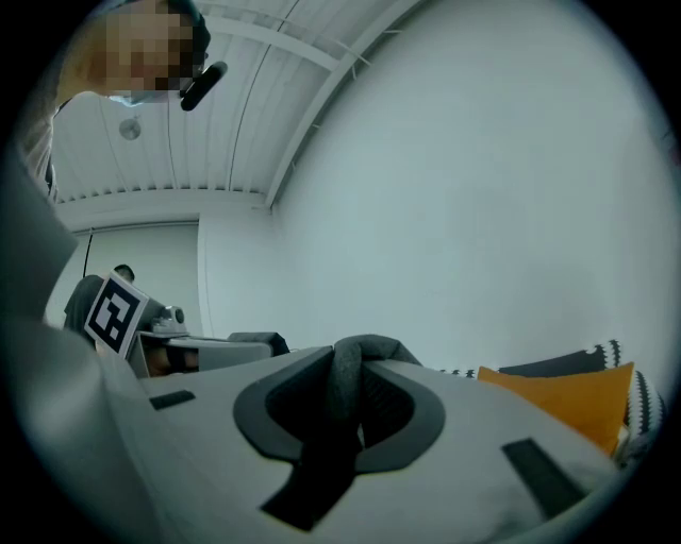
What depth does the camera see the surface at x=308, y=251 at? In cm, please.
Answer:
approximately 149.4 cm
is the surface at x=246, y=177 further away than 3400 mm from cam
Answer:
no
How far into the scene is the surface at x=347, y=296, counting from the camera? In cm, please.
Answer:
approximately 111.4 cm
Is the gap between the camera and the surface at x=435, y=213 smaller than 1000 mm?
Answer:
yes
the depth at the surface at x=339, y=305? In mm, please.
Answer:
approximately 1180 mm
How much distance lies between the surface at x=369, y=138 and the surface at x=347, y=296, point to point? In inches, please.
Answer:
approximately 42.7 in
